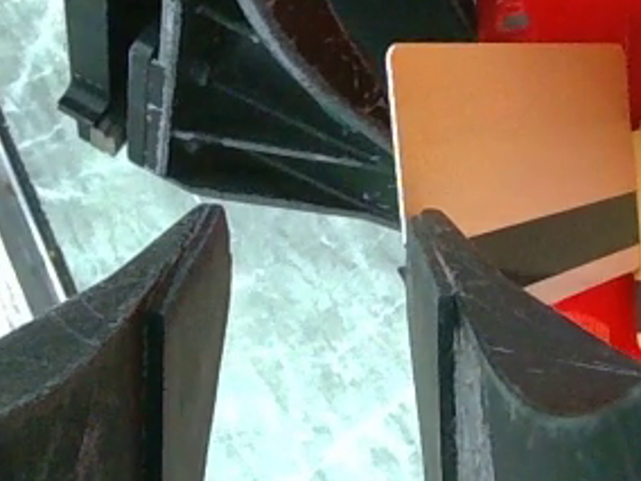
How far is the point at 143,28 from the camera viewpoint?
0.578ft

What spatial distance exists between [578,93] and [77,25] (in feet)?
0.348

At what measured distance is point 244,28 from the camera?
6.51 inches

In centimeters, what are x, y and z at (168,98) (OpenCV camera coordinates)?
(-3.1, -2.9, 17.9)

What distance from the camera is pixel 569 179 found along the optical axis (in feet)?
0.608

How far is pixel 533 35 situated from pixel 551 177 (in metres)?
0.031

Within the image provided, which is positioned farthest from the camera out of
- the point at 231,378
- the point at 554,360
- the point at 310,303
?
the point at 231,378

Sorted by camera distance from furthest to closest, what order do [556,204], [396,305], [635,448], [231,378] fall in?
[231,378] → [396,305] → [556,204] → [635,448]

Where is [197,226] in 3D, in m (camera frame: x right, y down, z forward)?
(-0.019, -0.002, 0.138)

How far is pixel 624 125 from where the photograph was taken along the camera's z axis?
0.201m

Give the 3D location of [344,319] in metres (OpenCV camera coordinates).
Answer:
(0.008, 0.024, 0.281)

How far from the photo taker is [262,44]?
0.170 metres

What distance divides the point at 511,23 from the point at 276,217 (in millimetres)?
131

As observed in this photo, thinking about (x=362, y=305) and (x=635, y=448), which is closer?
(x=635, y=448)

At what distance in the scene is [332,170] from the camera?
19.7cm

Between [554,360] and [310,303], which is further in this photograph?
[310,303]

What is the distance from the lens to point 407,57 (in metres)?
0.150

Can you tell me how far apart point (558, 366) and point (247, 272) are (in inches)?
8.99

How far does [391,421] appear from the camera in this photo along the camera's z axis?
27.6 centimetres

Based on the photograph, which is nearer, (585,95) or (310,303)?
(585,95)

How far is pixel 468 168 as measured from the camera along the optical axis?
163mm

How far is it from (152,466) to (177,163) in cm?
11.3

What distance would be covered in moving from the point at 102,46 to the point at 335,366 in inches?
5.61
